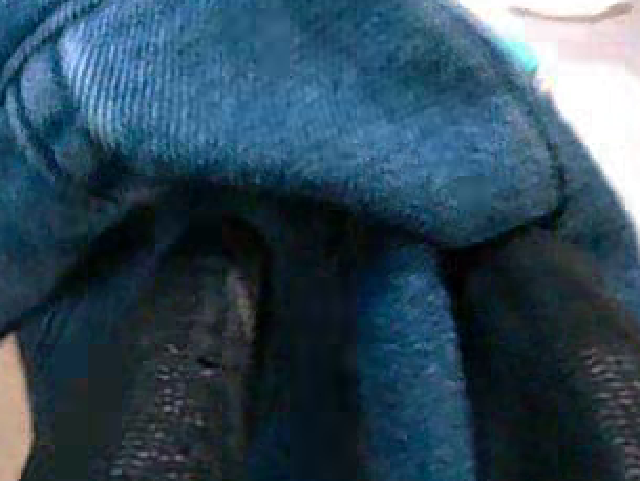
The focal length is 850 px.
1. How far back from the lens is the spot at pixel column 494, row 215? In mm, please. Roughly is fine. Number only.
82
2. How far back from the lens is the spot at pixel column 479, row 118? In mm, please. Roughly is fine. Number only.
81
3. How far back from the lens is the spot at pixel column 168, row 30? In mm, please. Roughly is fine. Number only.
83
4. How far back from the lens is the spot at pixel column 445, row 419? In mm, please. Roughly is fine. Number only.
78
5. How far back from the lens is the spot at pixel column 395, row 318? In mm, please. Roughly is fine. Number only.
83
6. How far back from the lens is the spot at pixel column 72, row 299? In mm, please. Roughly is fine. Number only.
116
